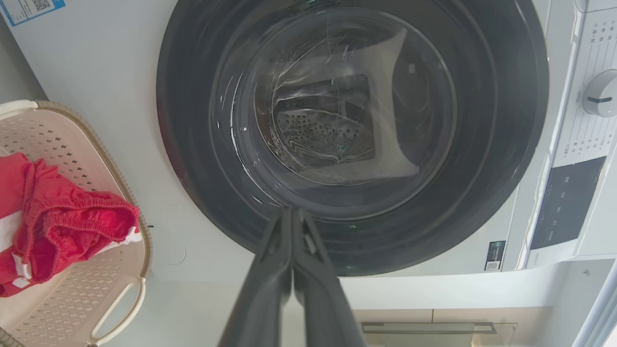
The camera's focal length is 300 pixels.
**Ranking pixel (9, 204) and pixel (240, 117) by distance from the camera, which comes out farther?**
Pixel (240, 117)

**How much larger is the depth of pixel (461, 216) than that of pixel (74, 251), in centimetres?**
8.2 centimetres

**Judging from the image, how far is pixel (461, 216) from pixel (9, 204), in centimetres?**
51.7 centimetres

